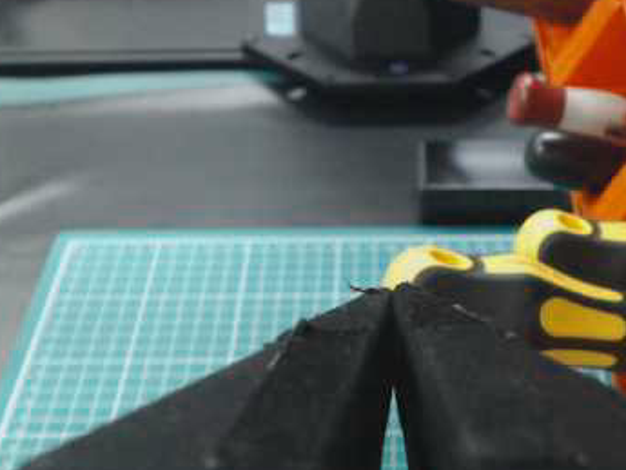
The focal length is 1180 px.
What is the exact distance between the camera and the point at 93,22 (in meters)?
0.826

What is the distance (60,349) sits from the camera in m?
0.558

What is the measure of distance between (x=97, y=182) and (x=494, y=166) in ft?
0.727

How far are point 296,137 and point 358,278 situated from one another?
139 millimetres

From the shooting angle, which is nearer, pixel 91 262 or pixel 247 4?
pixel 91 262

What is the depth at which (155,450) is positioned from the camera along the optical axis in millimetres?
81

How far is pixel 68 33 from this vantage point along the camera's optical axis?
0.815 m

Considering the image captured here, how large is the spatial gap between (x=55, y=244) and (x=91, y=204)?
0.038 meters

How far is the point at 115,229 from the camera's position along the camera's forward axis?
634 mm

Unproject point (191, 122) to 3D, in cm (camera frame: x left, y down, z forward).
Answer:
(7.3, -6.7, 71.5)

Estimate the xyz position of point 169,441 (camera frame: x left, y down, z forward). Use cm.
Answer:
(1.0, 1.5, 8.4)

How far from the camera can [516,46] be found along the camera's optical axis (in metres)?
0.731

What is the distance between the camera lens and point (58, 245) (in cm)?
62.3

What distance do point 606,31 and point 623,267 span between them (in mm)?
133

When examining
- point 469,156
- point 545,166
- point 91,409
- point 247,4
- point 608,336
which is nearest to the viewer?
point 608,336

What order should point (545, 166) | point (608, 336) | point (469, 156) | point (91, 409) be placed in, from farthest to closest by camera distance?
point (469, 156) → point (91, 409) → point (545, 166) → point (608, 336)

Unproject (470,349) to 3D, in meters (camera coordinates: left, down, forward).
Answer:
(-0.015, 0.011, 0.114)

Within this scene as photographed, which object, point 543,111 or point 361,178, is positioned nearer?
point 543,111

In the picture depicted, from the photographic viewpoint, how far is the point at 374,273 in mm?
591

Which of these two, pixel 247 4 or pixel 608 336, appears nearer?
pixel 608 336

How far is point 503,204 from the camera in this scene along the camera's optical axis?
0.610 meters

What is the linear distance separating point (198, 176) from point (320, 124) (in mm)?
85

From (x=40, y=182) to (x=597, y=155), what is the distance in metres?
0.389
